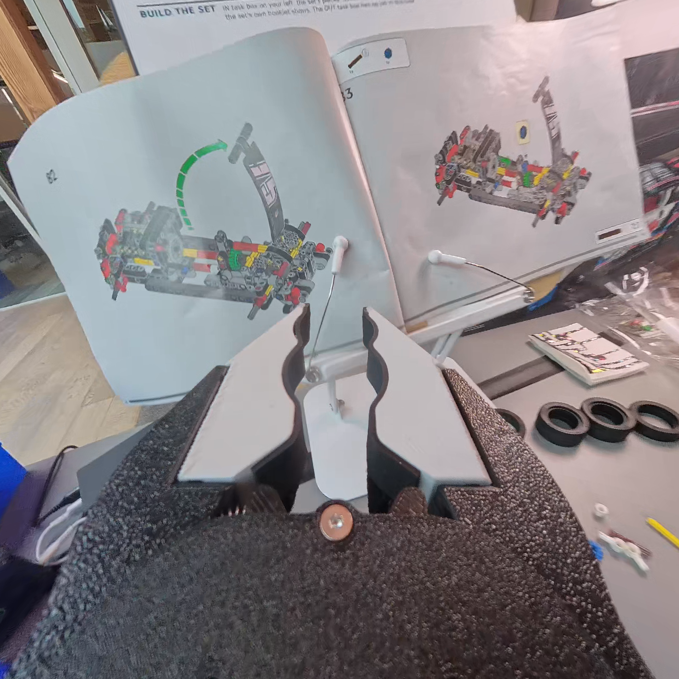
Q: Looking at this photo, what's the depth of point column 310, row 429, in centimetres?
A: about 36.0 cm
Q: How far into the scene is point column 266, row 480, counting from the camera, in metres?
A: about 0.067 m
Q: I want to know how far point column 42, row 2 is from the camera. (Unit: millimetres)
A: about 2116 mm
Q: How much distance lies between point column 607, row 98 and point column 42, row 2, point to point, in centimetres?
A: about 383.3 cm
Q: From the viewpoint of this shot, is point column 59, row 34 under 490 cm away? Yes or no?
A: yes
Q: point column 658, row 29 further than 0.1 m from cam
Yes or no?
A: yes
